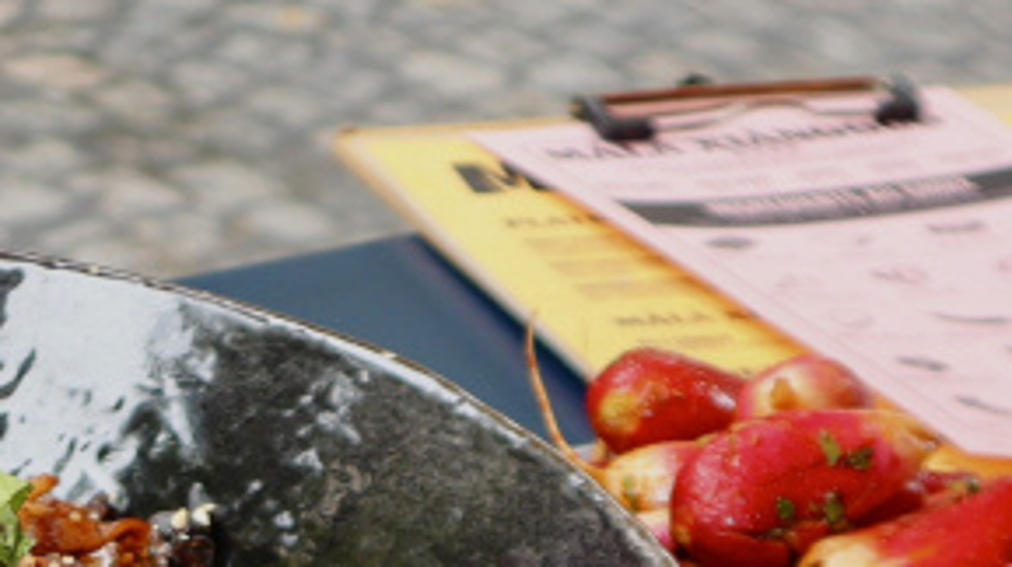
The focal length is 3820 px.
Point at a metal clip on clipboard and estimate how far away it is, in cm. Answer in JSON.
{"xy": [730, 99], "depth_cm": 90.0}
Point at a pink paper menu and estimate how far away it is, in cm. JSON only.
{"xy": [968, 278], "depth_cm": 82.0}
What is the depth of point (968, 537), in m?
0.634
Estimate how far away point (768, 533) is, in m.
0.659
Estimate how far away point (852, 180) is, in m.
0.866
